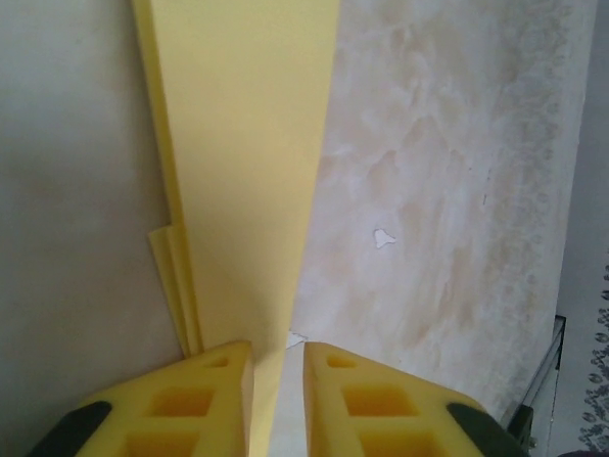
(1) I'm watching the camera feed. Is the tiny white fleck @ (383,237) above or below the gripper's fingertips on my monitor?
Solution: above
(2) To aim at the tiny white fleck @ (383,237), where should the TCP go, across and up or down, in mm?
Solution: right by 37 mm, up by 2 mm
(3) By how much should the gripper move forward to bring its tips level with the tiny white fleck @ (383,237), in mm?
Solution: 56 mm
